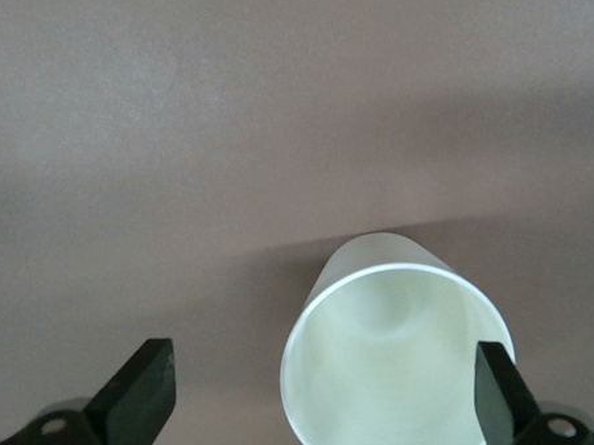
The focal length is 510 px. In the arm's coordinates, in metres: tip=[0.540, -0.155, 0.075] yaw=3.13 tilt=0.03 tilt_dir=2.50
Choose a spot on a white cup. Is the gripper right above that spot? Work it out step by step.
White cup: pixel (376, 375)
Where the gripper would land: (331, 288)
Offset right in the picture ≈ 0.019 m
Offset up in the picture ≈ -0.029 m
Picture right, in the arm's axes = (cos(yaw), sin(yaw)) = (cos(3.13), sin(3.13)) = (-1.000, 0.012)
Picture up, in the arm's axes = (-sin(yaw), cos(yaw)) = (-0.012, -1.000)
Move = offset right * picture right + offset up * picture up = 0.019 * (-1.000, 0.012) + (-0.029) * (-0.012, -1.000) = (-0.019, 0.029) m
Goal = tip + move = (0.540, -0.155) + (-0.019, 0.029) = (0.521, -0.126) m
Distance to move = sqrt((-0.019)^2 + 0.029^2) = 0.035 m
Lined up (within 0.02 m)? 0.035 >= 0.02, so no
